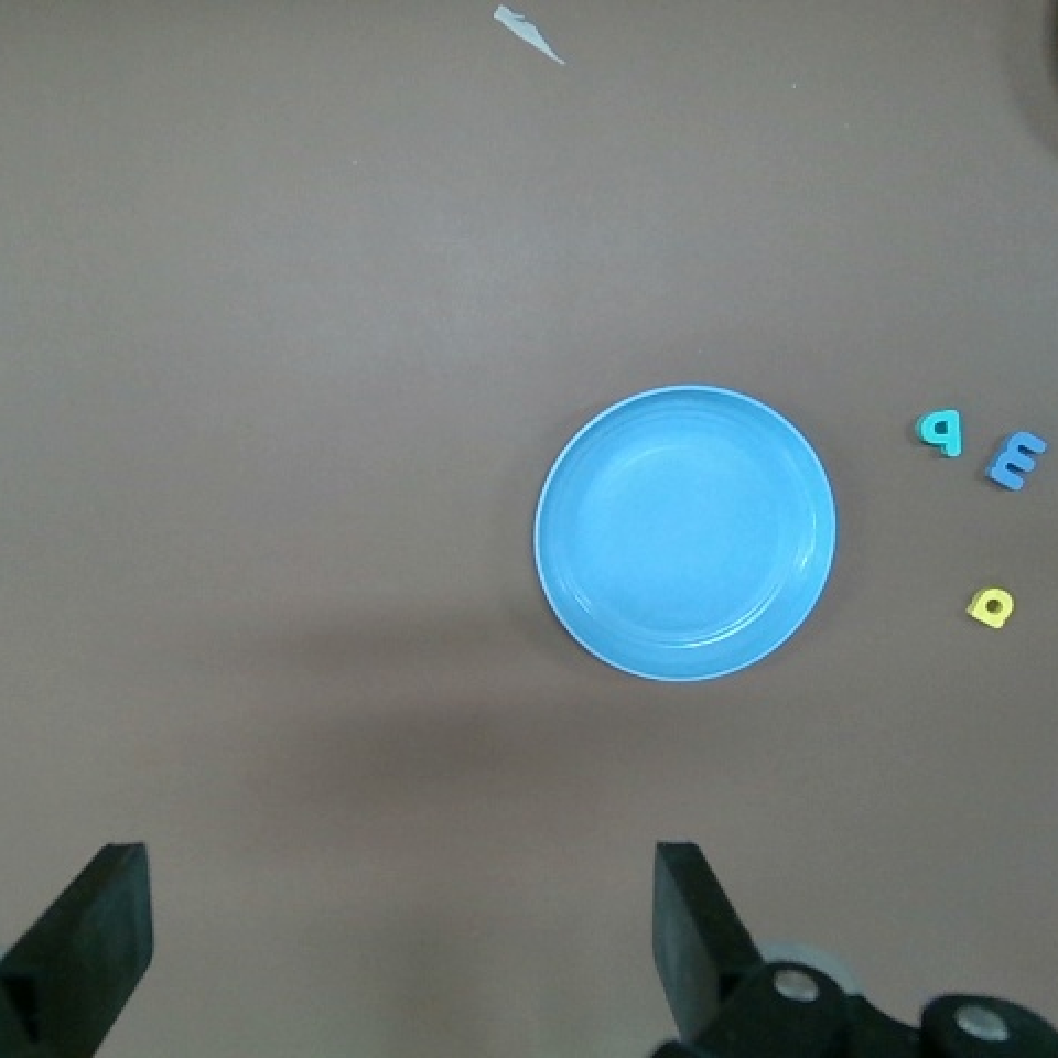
**Question:** Depth of the blue plate near x=684, y=519 from the viewer in cm?
**Answer:** 57.5 cm

**Question:** Estimate the blue plate near x=684, y=519's real width, not how big it looks in the image. Give it in cm.
**Answer:** 19.5 cm

